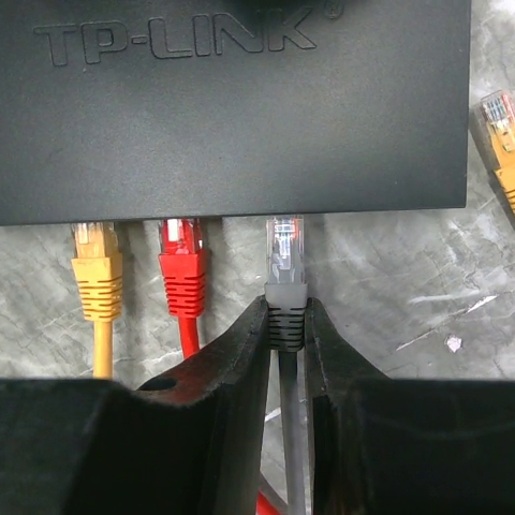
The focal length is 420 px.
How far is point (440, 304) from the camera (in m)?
0.149
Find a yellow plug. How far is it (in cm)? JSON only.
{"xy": [97, 265], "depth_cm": 13.6}
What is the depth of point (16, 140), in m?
0.121
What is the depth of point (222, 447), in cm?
6.2
